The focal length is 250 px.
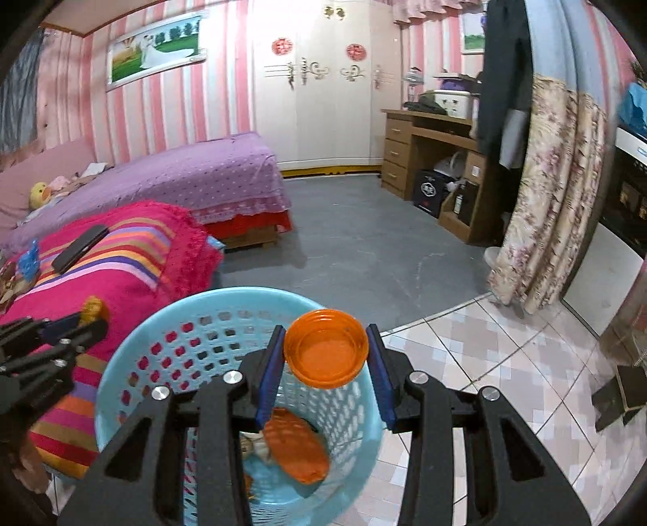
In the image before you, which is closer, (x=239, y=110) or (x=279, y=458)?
(x=279, y=458)

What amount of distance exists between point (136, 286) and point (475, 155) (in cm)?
154.9

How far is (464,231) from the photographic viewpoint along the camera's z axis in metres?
1.346

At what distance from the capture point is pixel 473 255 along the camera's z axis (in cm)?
124.3

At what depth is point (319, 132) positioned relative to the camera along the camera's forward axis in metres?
2.248

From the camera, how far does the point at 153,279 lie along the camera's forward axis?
340 mm

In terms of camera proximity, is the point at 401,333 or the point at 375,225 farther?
the point at 375,225

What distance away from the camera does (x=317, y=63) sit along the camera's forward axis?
1.832 metres

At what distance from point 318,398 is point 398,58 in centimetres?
307.3

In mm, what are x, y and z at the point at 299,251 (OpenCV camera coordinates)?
(-130, -75, 1280)

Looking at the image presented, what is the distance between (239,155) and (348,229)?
2.513ft

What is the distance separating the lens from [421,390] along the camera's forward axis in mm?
68

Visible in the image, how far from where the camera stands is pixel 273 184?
1034 millimetres

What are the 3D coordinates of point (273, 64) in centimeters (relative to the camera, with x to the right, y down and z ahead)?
(-47.3, -187.1, 173.1)

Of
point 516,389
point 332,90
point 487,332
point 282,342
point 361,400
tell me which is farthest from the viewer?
point 332,90

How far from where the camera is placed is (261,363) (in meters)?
0.086

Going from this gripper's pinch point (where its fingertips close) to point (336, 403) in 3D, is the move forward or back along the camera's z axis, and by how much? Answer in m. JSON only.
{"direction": "forward", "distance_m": 0.113}

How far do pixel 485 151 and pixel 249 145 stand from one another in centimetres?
131.8

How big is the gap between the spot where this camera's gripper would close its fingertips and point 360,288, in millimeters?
927

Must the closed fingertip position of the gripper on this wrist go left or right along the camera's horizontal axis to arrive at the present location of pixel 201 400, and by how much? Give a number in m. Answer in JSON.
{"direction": "left", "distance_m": 0.038}

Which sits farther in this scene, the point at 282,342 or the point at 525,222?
the point at 525,222

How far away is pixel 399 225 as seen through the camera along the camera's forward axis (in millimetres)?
1539

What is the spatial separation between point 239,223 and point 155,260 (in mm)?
784

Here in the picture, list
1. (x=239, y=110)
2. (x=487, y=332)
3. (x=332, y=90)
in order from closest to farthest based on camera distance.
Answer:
1. (x=487, y=332)
2. (x=332, y=90)
3. (x=239, y=110)

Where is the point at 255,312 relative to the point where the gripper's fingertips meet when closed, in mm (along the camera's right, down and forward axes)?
(-77, 15, 134)

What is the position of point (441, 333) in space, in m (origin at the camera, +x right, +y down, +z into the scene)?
(0.432, 0.248, 0.823)

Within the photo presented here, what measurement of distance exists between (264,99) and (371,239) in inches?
67.35
